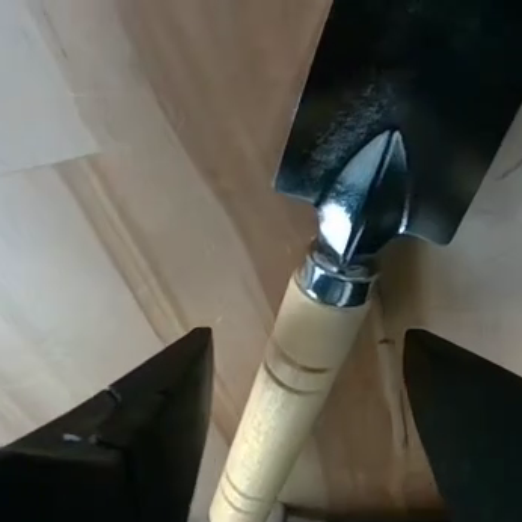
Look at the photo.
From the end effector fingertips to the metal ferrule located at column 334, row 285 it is 2.6 centimetres.
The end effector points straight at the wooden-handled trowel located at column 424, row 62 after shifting 1.2 centimetres to the right and 6.0 centimetres up.
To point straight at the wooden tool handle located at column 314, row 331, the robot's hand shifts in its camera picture up.
